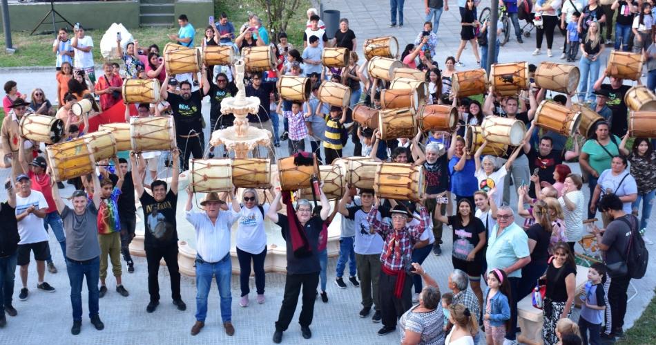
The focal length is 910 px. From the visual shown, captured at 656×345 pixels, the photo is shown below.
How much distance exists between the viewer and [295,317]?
9836 mm

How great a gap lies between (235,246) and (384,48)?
4.19 metres

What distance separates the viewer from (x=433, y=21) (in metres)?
21.3

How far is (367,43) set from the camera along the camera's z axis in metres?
13.6

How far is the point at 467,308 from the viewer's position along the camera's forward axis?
7.87 m

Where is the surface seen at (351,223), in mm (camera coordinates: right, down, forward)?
(263, 564, 9992)

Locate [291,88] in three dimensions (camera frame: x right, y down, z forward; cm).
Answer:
(-49, -114, 1223)

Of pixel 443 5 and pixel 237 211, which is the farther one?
pixel 443 5

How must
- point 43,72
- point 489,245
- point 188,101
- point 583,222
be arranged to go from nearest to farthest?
point 489,245, point 583,222, point 188,101, point 43,72

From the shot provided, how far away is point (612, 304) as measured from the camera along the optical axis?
30.7 ft

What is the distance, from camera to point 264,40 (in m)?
17.8

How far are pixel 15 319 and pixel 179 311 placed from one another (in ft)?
5.74

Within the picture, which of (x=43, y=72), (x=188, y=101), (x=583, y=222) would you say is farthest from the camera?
(x=43, y=72)

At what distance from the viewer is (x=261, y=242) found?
985 centimetres

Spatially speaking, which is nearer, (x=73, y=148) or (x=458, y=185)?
(x=73, y=148)

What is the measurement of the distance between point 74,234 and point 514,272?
448 cm

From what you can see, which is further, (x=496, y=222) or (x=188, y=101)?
(x=188, y=101)

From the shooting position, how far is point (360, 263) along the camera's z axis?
9.70 metres

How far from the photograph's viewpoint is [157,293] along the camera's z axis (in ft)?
32.7

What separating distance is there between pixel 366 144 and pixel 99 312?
13.5 feet

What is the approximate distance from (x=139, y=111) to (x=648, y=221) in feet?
23.0

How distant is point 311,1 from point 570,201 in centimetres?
1621

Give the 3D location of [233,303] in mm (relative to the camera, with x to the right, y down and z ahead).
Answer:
(-1056, 1470, 10141)
